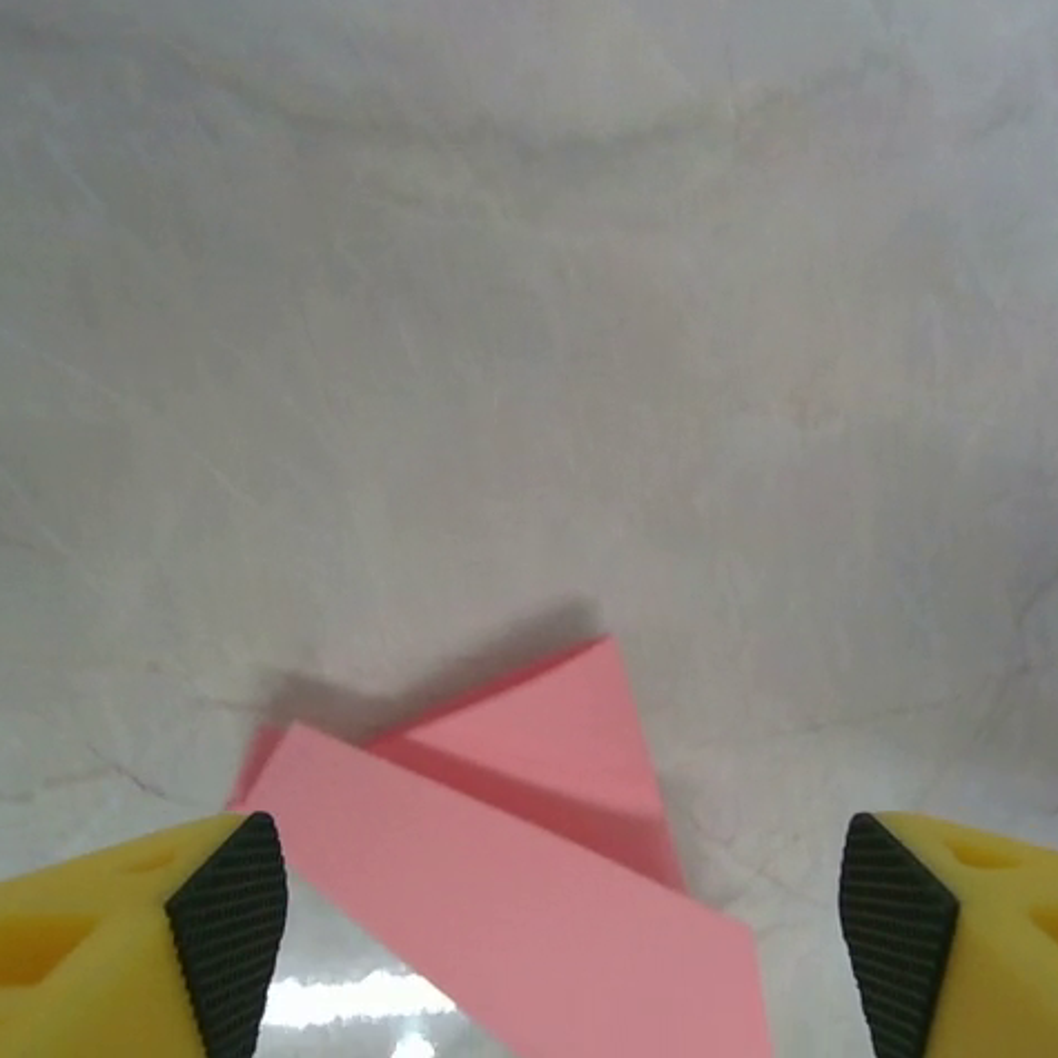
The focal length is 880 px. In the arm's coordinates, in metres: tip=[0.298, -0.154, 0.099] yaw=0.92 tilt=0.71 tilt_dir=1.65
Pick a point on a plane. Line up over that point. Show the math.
Plane: at (566, 883)
Going straight down, the gripper lands at: (332, 727)
Error right in the image ~ 0.043 m
Error up in the image ~ -0.035 m
Image right, in the arm's axes = (cos(yaw), sin(yaw)) = (cos(0.92), sin(0.92)) = (0.606, 0.796)
Image up, in the arm's axes = (-sin(yaw), cos(yaw)) = (-0.796, 0.606)
Move = error right * image right + error up * image up = 0.043 * (0.606, 0.796) + (-0.035) * (-0.796, 0.606) = (0.054, 0.013) m
Target = tip + move = (0.298, -0.154) + (0.054, 0.013) = (0.352, -0.141) m
Length of the move = sqrt(0.054**2 + 0.013**2) = 0.056 m
Lined up before the move (within 0.02 m)? 0.056 >= 0.02, so no
